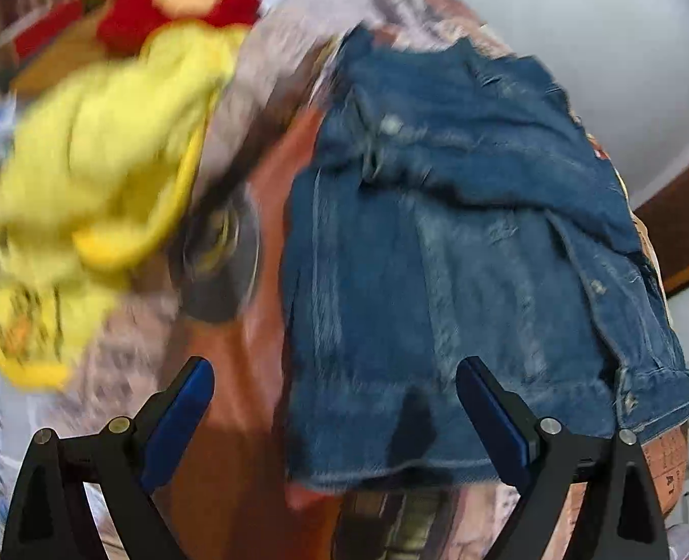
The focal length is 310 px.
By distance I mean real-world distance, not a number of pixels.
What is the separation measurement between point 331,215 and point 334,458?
5.36 inches

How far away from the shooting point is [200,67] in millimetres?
167

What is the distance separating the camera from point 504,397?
8.3 cm

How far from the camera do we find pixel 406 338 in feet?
0.510

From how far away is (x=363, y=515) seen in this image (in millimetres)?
130

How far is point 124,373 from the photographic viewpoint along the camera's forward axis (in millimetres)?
160

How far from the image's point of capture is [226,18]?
318 millimetres

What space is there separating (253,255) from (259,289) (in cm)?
2.4

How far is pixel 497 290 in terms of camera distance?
0.193 metres

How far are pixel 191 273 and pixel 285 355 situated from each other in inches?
3.56

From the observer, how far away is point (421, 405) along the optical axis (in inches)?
5.41

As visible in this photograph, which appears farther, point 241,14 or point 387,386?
point 241,14

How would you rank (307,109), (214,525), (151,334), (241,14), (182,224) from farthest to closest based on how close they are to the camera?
(241,14), (307,109), (182,224), (151,334), (214,525)

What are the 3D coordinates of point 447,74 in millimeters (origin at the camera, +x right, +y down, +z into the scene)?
(131, -254, 313)

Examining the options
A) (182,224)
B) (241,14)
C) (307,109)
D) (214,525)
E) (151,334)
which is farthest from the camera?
(241,14)

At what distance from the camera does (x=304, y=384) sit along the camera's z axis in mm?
139

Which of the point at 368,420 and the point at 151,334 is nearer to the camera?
the point at 368,420

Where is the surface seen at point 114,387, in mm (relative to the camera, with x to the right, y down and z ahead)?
(-149, 72, 154)

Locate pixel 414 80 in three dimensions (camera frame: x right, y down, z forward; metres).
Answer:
(0.077, -0.215, 0.283)

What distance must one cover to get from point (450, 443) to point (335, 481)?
0.056m

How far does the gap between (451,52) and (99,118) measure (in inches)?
16.34

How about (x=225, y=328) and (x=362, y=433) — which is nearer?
(x=362, y=433)

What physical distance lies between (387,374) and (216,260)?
12.9 cm
